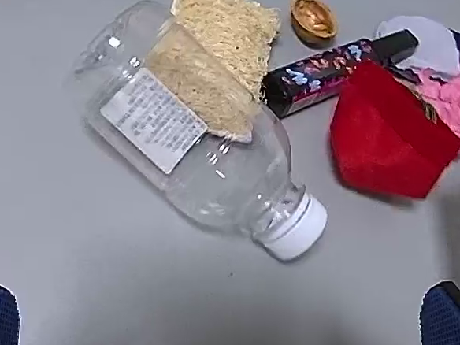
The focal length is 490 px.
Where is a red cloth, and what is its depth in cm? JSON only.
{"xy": [383, 139], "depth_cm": 23.4}
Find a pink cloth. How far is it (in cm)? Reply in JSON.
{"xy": [458, 100], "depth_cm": 29.0}
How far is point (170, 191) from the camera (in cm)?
23.2
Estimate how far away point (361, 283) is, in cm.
23.6
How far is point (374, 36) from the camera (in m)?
0.336
